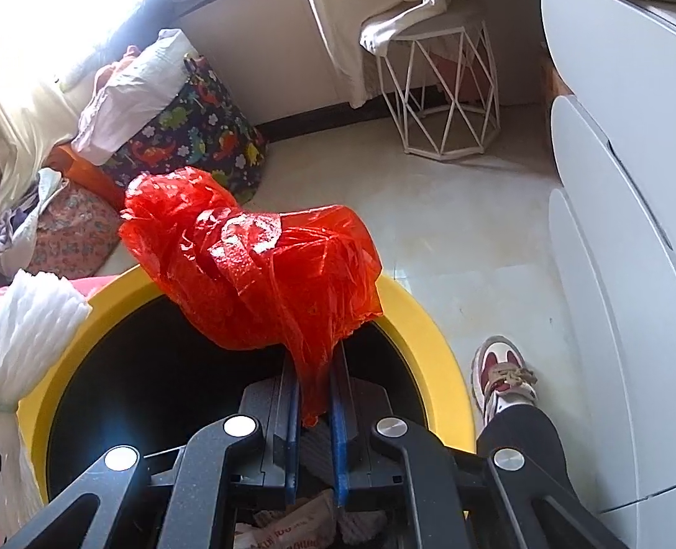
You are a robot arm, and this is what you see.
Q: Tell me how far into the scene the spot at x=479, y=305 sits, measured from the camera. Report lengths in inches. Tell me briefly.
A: From where the picture was taken, the spot at x=479, y=305 is about 29.5 in away.
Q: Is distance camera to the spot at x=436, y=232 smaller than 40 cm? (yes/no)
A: No
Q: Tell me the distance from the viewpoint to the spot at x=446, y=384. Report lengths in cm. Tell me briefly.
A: The camera is separated from the spot at x=446, y=384 by 16.8 cm.
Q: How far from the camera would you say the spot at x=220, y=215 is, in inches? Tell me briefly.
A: Along the camera's viewing axis, the spot at x=220, y=215 is 4.7 in out.
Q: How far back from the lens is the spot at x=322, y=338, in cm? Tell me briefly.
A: The spot at x=322, y=338 has a depth from the camera of 10.1 cm.
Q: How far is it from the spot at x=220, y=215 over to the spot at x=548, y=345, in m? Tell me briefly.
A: The Euclidean distance from the spot at x=220, y=215 to the spot at x=548, y=345 measures 0.698 m.
